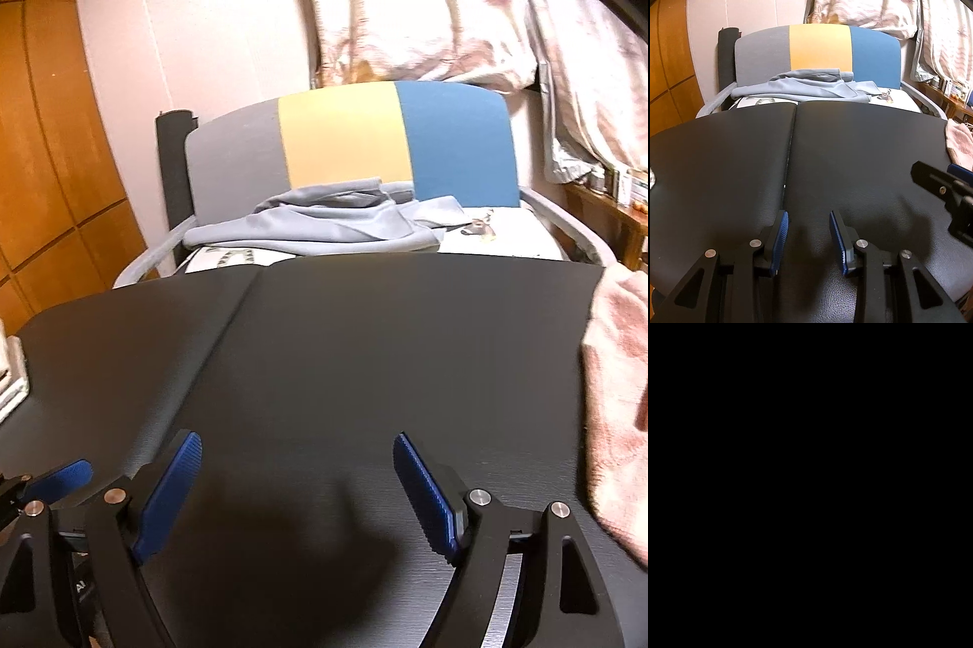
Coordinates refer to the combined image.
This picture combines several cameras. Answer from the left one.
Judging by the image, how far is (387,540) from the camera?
6.00 inches

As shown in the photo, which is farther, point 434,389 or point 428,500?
point 434,389

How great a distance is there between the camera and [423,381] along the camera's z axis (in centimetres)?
25.3

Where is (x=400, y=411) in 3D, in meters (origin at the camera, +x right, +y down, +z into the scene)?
(0.062, 0.068, 0.233)

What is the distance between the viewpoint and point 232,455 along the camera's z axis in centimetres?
22.0

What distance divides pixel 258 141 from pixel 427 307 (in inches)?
32.39

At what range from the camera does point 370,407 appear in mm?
241

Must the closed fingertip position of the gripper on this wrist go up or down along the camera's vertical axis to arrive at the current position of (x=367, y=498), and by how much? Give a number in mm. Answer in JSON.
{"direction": "down", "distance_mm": 68}

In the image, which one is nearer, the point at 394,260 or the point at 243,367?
the point at 243,367

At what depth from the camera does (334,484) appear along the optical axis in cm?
19.2

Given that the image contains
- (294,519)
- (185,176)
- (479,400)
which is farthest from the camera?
(185,176)

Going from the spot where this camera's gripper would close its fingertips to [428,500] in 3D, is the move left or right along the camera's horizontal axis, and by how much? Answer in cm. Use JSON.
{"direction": "right", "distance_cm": 4.3}

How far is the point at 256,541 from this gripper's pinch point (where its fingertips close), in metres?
0.106

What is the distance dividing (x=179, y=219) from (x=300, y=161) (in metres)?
0.518

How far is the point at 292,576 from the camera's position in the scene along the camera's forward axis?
0.140m

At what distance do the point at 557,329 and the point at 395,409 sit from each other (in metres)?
0.219

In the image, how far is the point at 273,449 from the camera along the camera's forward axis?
222 mm

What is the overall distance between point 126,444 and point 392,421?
242 millimetres

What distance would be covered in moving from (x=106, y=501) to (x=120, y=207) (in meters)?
1.622

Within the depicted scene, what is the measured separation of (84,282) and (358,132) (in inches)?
47.07

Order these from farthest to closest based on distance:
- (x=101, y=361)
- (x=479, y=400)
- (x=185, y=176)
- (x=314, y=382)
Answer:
(x=185, y=176), (x=101, y=361), (x=314, y=382), (x=479, y=400)

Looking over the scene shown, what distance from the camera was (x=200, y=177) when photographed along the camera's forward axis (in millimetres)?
919

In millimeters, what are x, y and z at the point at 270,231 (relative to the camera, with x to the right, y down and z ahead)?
(-135, -241, 765)

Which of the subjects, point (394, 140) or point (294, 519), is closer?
point (294, 519)

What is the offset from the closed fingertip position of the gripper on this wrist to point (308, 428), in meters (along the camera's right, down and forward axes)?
(-0.001, 0.036, 0.108)

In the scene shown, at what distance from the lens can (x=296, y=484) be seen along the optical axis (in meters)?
0.195

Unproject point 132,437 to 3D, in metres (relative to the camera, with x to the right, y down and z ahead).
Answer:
(-0.181, 0.106, 0.237)
